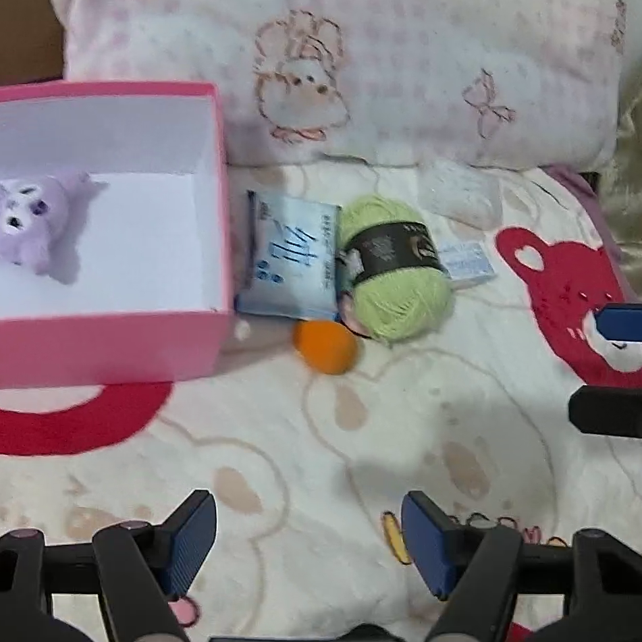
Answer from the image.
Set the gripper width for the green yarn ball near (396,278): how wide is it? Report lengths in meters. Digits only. 0.085
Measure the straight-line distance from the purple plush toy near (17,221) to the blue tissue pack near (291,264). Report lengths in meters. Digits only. 0.226
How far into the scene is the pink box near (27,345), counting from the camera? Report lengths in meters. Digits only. 0.266
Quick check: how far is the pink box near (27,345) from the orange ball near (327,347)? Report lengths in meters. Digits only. 0.214
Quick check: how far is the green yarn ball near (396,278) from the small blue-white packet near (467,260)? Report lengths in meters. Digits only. 0.124
